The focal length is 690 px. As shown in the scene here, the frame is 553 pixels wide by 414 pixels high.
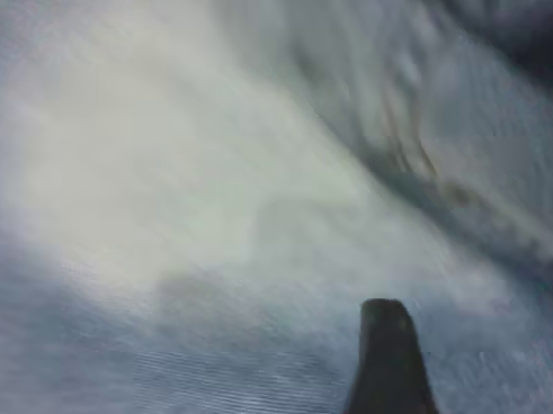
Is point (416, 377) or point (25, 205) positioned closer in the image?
point (416, 377)

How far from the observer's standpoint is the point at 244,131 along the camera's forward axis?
0.637 ft

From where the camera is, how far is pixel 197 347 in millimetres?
204

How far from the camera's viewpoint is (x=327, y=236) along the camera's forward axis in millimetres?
194

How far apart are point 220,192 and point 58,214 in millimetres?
48

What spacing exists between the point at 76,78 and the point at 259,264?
2.95 inches

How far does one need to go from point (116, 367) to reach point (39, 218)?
4.9 centimetres

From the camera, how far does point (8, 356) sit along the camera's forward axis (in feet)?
0.698

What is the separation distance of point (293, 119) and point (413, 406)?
0.114 metres

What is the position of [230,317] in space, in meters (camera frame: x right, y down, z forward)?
(-0.013, 0.032, 0.202)

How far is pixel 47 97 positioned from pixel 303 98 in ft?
0.241

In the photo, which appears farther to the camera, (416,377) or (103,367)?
(103,367)

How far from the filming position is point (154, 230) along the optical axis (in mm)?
200

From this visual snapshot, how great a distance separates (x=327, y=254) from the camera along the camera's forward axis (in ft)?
0.638

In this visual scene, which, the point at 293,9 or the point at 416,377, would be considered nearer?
the point at 416,377

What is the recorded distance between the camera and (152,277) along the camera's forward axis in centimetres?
20.2

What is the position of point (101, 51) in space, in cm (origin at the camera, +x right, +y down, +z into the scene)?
(-4.9, -4.4, 19.6)

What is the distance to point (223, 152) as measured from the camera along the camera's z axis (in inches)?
7.69

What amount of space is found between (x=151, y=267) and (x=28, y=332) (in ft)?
0.143

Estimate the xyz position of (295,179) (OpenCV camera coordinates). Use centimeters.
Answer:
(0.5, -0.8, 19.4)

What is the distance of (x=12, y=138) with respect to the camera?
0.202 metres
